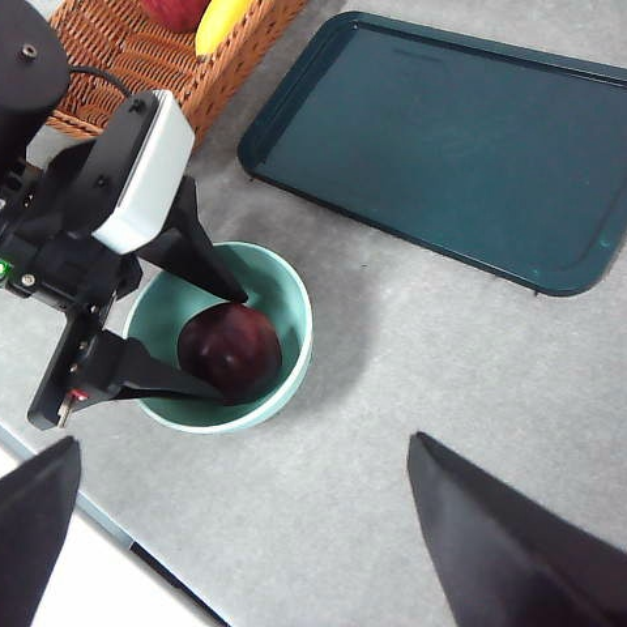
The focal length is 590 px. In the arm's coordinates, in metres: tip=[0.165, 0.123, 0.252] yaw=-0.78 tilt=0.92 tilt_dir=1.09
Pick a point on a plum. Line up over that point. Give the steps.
Plum: at (230, 352)
Spot straight below the gripper: (398, 562)
Offset right in the picture ≈ -0.072 m
Offset up in the picture ≈ 0.104 m
Picture right, in the arm's axes = (cos(yaw), sin(yaw)) = (cos(-0.78), sin(-0.78)) = (0.711, -0.703)
Picture up, in the arm's axes = (-sin(yaw), cos(yaw)) = (0.703, 0.711)
Move = offset right · picture right + offset up · picture up = -0.072 · (0.711, -0.703) + 0.104 · (0.703, 0.711) = (0.022, 0.125) m
Goal = tip + move = (0.165, 0.123) + (0.022, 0.125) = (0.187, 0.248) m
Length of the move = √(0.022² + 0.125²) = 0.127 m
Lined up before moving (within 0.02 m)? 0.127 ≥ 0.02, so no
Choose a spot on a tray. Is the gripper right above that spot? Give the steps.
Tray: at (456, 144)
Spot straight below the gripper: (398, 562)
Offset right in the picture ≈ 0.070 m
Offset up in the picture ≈ 0.259 m
Picture right, in the arm's axes = (cos(yaw), sin(yaw)) = (cos(-0.78), sin(-0.78)) = (0.711, -0.703)
Picture up, in the arm's axes = (-sin(yaw), cos(yaw)) = (0.703, 0.711)
Move = offset right · picture right + offset up · picture up = 0.070 · (0.711, -0.703) + 0.259 · (0.703, 0.711) = (0.232, 0.135) m
Goal = tip + move = (0.165, 0.123) + (0.232, 0.135) = (0.397, 0.258) m
Length of the move = √(0.232² + 0.135²) = 0.268 m
Lined up (within 0.02 m)? 0.268 ≥ 0.02, so no
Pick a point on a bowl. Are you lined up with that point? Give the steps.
Bowl: at (289, 303)
Spot straight below the gripper: (398, 562)
Offset right in the picture ≈ -0.047 m
Offset up in the picture ≈ 0.148 m
Picture right, in the arm's axes = (cos(yaw), sin(yaw)) = (cos(-0.78), sin(-0.78)) = (0.711, -0.703)
Picture up, in the arm's axes = (-sin(yaw), cos(yaw)) = (0.703, 0.711)
Move = offset right · picture right + offset up · picture up = -0.047 · (0.711, -0.703) + 0.148 · (0.703, 0.711) = (0.071, 0.138) m
Goal = tip + move = (0.165, 0.123) + (0.071, 0.138) = (0.236, 0.261) m
Length of the move = √(0.071² + 0.138²) = 0.155 m
Lined up (within 0.02 m)? 0.155 ≥ 0.02, so no
